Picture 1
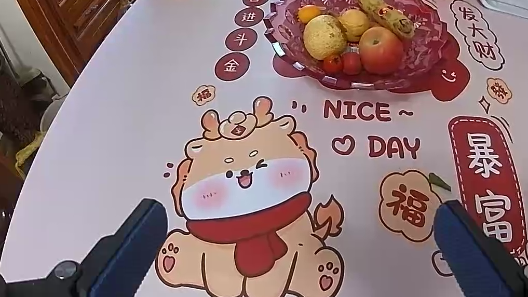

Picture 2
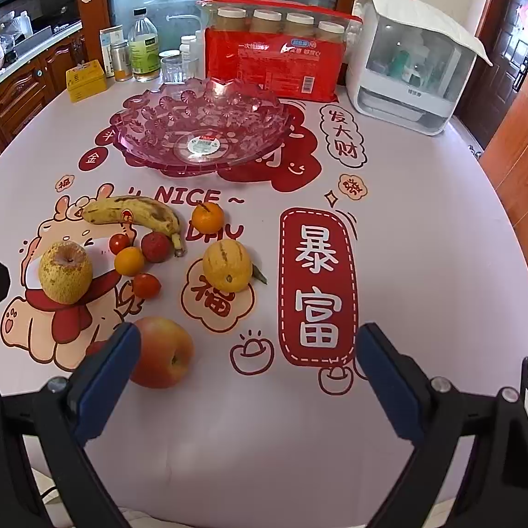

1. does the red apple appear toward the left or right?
left
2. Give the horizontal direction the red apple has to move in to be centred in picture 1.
left
